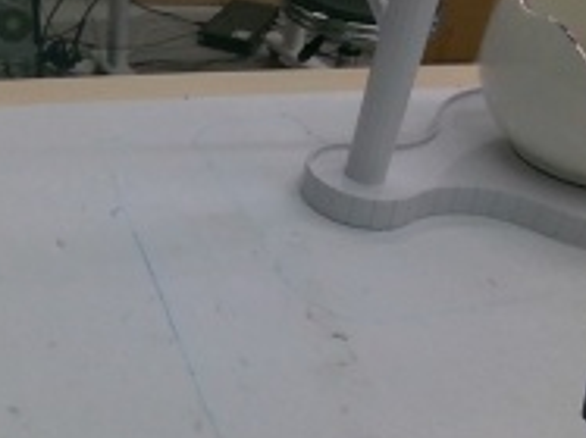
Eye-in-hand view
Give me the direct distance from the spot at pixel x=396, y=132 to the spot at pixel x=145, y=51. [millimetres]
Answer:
Close to 1892 millimetres.
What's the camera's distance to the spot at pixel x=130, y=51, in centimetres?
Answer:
Depth: 206.7 centimetres.
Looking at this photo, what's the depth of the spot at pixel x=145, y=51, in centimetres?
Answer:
209.2 centimetres.
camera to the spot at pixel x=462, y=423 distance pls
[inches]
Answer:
Estimated at 9.7 inches.
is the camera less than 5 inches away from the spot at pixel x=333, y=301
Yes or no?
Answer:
No.
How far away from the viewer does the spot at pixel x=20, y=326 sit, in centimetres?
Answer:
Approximately 24.3 centimetres.
